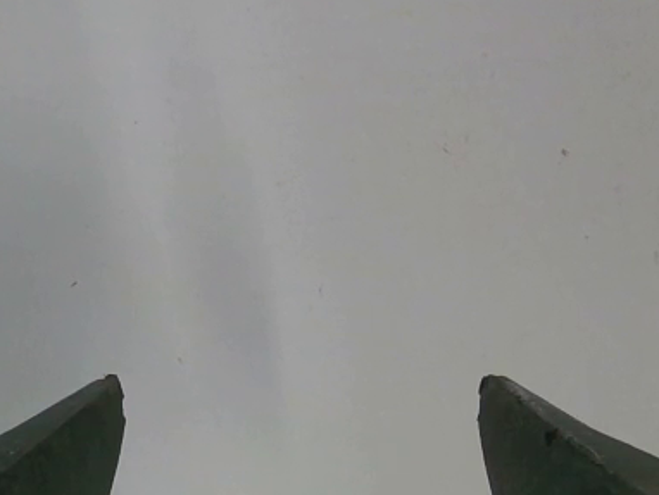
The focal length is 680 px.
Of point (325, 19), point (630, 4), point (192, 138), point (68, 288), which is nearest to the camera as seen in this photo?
point (68, 288)

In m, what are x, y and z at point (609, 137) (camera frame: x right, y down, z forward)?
(0.153, -0.060, 0.380)

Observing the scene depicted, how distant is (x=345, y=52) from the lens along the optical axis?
0.34 m

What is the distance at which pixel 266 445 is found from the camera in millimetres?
307

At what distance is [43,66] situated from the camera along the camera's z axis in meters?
0.29

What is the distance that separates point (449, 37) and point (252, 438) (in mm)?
222

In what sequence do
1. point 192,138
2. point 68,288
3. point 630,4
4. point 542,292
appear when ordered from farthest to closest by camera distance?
point 630,4 → point 542,292 → point 192,138 → point 68,288

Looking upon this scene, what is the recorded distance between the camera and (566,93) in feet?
1.22

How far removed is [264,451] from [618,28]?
0.30 meters

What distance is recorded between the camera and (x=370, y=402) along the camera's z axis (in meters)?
0.33

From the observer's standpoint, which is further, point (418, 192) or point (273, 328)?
point (418, 192)

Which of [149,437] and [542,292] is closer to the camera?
[149,437]

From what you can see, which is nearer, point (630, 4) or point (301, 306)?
point (301, 306)

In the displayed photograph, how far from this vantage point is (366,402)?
0.33m

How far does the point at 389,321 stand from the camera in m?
0.33

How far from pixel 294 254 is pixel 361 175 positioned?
0.05 meters

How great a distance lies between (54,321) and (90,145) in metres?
0.08

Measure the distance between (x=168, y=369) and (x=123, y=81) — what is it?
0.13 meters

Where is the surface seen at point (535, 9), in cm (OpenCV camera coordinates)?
(10.8, -12.4, 37.1)

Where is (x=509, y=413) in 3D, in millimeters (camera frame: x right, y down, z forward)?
(34, 31, 126)

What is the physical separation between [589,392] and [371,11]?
22.9 cm

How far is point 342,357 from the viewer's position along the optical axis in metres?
0.32

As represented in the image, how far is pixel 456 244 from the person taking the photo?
34.6cm
